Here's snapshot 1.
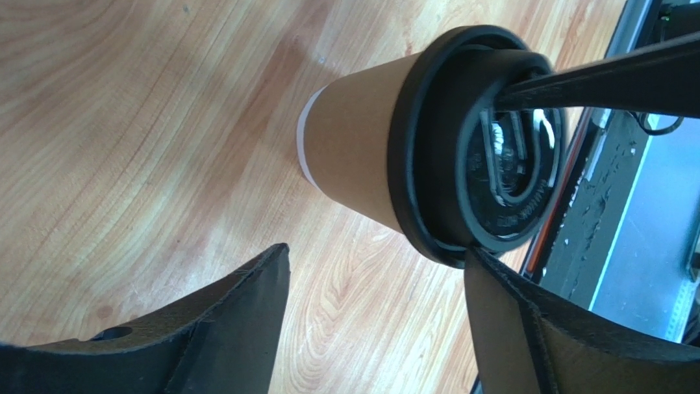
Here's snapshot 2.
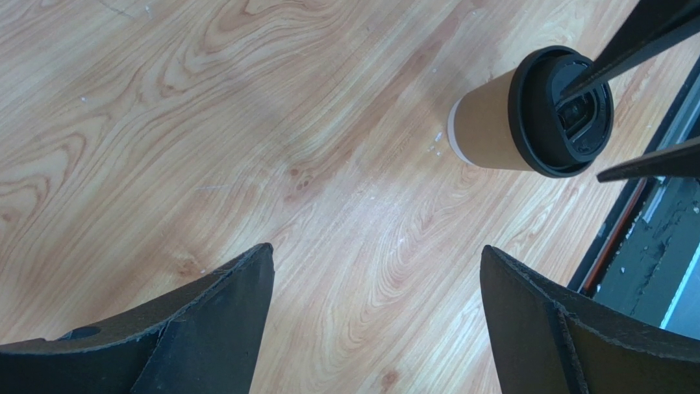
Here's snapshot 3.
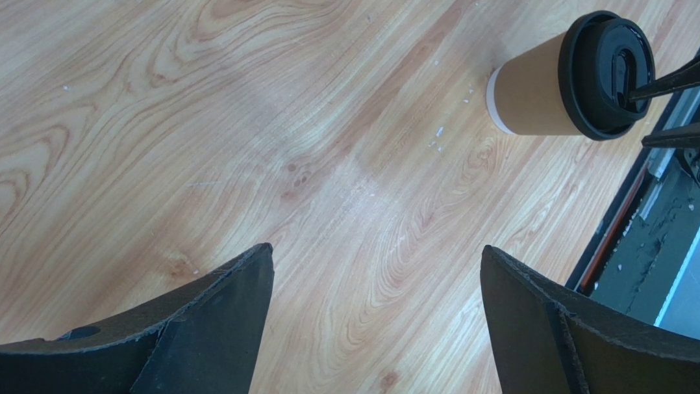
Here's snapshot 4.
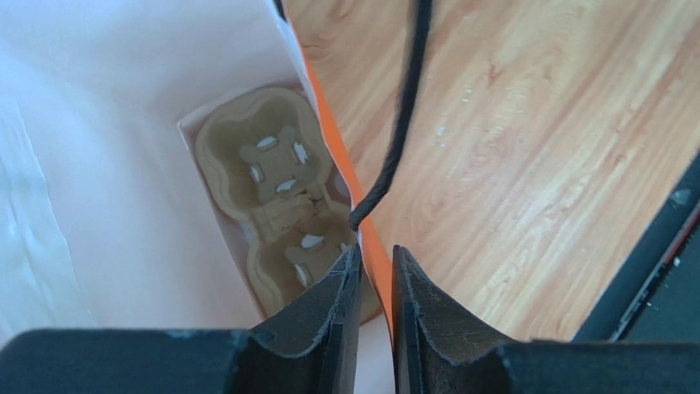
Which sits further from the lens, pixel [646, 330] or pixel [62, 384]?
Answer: pixel [646, 330]
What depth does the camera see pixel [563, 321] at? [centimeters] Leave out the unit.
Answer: 37.5
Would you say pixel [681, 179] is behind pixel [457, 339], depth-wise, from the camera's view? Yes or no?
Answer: yes
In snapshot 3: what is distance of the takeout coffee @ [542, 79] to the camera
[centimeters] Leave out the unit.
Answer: 29.0
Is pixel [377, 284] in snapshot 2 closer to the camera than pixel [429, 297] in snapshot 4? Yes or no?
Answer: no
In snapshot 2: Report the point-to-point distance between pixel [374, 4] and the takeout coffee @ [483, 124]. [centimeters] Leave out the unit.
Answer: 12.5
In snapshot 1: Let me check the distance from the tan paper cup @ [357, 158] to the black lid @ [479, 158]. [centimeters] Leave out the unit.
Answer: 4.4
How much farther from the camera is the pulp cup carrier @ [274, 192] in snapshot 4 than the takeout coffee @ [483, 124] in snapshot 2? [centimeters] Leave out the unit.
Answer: 6.4
